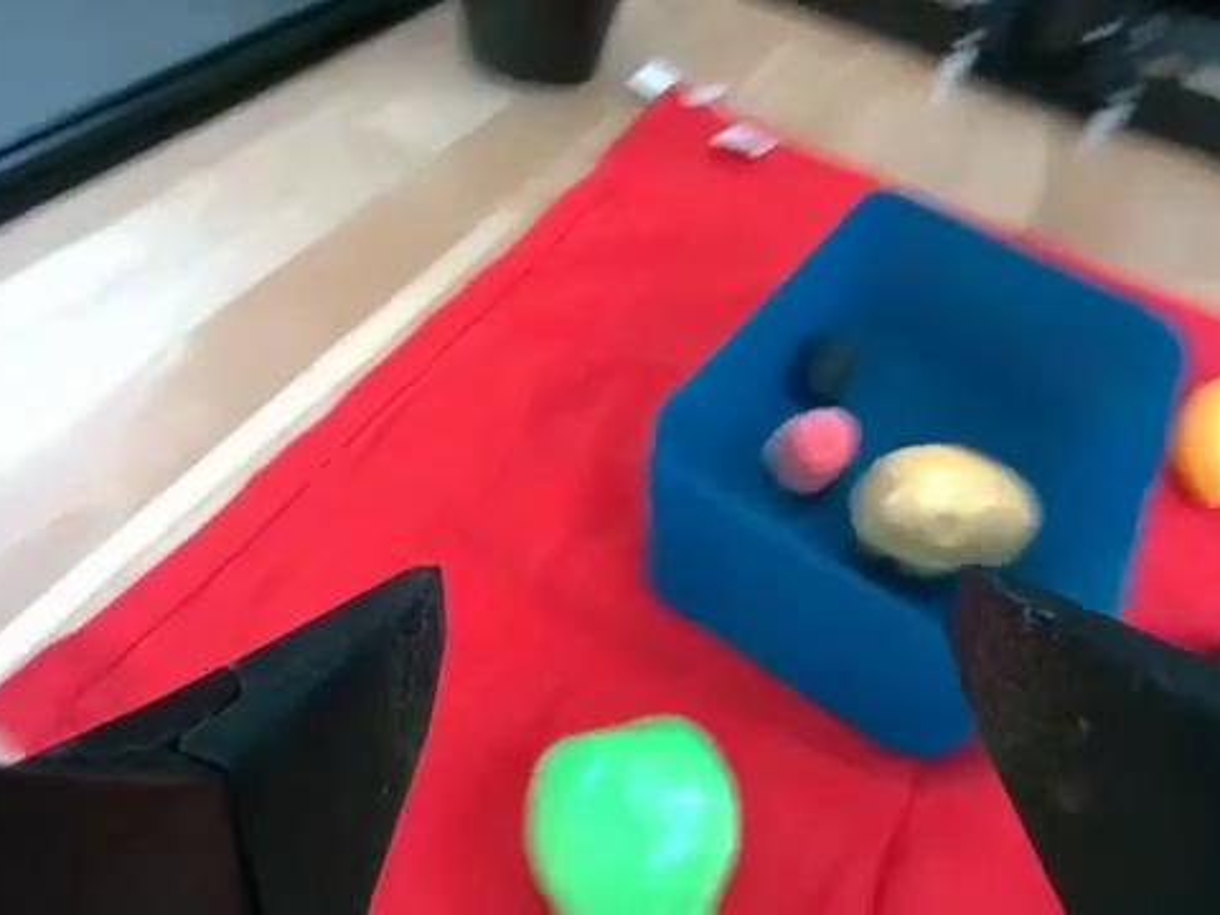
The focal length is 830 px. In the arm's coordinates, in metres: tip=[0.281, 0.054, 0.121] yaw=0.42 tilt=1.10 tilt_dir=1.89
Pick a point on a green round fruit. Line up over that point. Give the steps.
Green round fruit: pixel (634, 812)
Going straight down, the gripper lands at: (562, 850)
Error right in the picture ≈ 0.015 m
Error up in the picture ≈ 0.006 m
Picture right, in the arm's axes = (cos(yaw), sin(yaw)) = (cos(0.42), sin(0.42)) = (0.913, 0.408)
Picture up, in the arm's axes = (-sin(yaw), cos(yaw)) = (-0.408, 0.913)
Move = error right · picture right + error up · picture up = 0.015 · (0.913, 0.408) + 0.006 · (-0.408, 0.913) = (0.011, 0.012) m
New position = tip + move = (0.281, 0.054) + (0.011, 0.012) = (0.292, 0.066) m
Distance to move = √(0.011² + 0.012²) = 0.016 m
Lined up already (within 0.02 m)? 0.016 < 0.02, so yes
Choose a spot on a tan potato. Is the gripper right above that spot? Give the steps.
Tan potato: pixel (944, 504)
Going straight down, the gripper lands at: (562, 850)
Error right in the picture ≈ 0.119 m
Error up in the picture ≈ 0.110 m
Picture right, in the arm's axes = (cos(yaw), sin(yaw)) = (cos(0.42), sin(0.42)) = (0.913, 0.408)
Picture up, in the arm's axes = (-sin(yaw), cos(yaw)) = (-0.408, 0.913)
Move = error right · picture right + error up · picture up = 0.119 · (0.913, 0.408) + 0.110 · (-0.408, 0.913) = (0.064, 0.149) m
New position = tip + move = (0.281, 0.054) + (0.064, 0.149) = (0.345, 0.203) m
Distance to move = √(0.064² + 0.149²) = 0.162 m
Lined up (within 0.02 m)? 0.162 ≥ 0.02, so no
